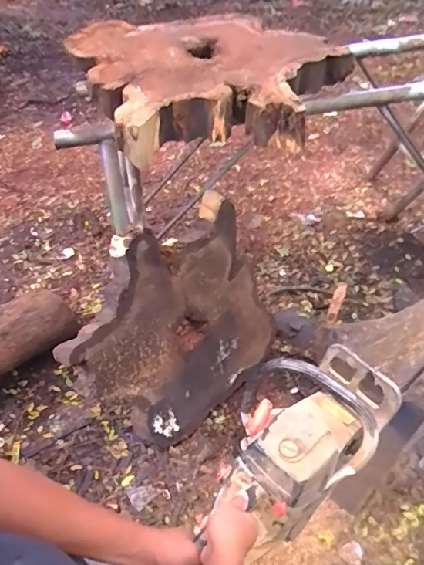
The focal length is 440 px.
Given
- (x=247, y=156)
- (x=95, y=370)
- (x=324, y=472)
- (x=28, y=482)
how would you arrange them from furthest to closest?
1. (x=247, y=156)
2. (x=95, y=370)
3. (x=324, y=472)
4. (x=28, y=482)

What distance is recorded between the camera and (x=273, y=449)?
2.171 ft

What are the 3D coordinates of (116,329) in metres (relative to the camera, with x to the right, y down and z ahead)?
(-0.269, 0.132, 1.217)

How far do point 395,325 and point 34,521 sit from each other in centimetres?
100.2

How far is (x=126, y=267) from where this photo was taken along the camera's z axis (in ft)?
4.072

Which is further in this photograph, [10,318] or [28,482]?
[10,318]

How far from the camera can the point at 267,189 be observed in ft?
7.758

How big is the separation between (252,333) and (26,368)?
82.5 centimetres

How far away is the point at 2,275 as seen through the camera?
6.125 ft

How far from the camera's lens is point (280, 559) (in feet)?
3.844

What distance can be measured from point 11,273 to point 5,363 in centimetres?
60.7

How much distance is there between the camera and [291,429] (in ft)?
2.238

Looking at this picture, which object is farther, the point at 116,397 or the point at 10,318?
the point at 10,318

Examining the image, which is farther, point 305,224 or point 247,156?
point 247,156

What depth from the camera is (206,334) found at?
4.736 feet

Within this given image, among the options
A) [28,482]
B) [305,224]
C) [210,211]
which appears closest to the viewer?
[28,482]

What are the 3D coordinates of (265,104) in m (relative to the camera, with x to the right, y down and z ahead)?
(0.130, -0.443, 1.169)

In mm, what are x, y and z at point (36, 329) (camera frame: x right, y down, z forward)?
(-623, 165, 1507)

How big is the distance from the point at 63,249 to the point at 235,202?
880 millimetres

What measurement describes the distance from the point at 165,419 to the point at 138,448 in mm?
168

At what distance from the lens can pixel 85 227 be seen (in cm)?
212.4

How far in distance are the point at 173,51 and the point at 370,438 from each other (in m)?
1.190

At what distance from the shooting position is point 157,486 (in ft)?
4.273
